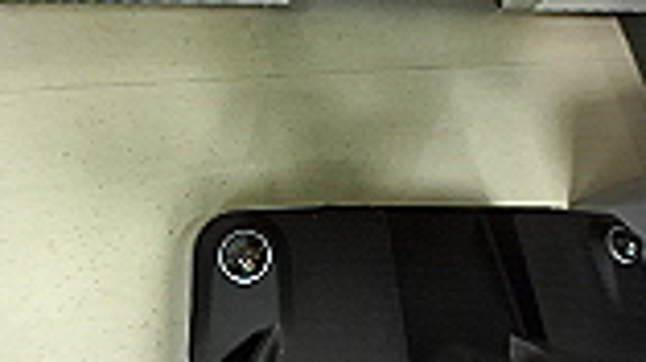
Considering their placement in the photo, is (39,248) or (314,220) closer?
(314,220)

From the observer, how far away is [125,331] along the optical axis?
63.8 cm

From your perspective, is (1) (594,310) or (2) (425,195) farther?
(2) (425,195)

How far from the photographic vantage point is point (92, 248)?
0.665 m

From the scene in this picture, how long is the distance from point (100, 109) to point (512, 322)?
31.44 inches

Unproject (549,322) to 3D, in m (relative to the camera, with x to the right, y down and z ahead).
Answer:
(0.296, 0.186, 0.478)

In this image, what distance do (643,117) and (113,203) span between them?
1416mm

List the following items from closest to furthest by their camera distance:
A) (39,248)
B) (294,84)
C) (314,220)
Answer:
(314,220)
(39,248)
(294,84)

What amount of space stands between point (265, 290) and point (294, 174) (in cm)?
39.9

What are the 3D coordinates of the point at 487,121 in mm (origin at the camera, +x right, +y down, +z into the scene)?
(421, -153, 946)

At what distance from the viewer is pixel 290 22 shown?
0.875 m

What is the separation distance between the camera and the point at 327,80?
0.862m

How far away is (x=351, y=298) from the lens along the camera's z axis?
1.406ft

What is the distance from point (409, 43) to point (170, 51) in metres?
0.565

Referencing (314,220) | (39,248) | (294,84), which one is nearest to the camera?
(314,220)

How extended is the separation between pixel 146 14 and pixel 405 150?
63.1 centimetres

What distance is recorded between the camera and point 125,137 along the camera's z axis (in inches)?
28.72

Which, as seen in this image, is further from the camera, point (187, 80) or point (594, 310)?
point (187, 80)

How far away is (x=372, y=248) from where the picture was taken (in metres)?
0.454

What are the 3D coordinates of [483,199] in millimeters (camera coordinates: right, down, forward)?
(382, 44, 879)

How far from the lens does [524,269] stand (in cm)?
50.4

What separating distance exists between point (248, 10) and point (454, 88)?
53.3cm

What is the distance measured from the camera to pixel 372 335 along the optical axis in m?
0.417
